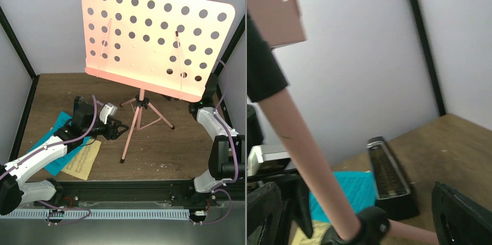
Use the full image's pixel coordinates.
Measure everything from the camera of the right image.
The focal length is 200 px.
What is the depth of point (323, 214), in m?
0.60
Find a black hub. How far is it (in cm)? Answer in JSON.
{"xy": [367, 226], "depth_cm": 15.8}
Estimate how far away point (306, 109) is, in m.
0.82
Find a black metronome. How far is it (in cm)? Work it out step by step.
Pixel: (388, 174)
Opposite edges: (373, 138), (402, 219)
Apparent size = √((402 - 373)² + (219 - 138)²) = 86 px
Actual size ≈ 21.4 cm
Distance from the camera = focal length × actual size / apparent size = 200 × 21.4 / 86 = 49.8 cm
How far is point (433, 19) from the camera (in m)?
0.69
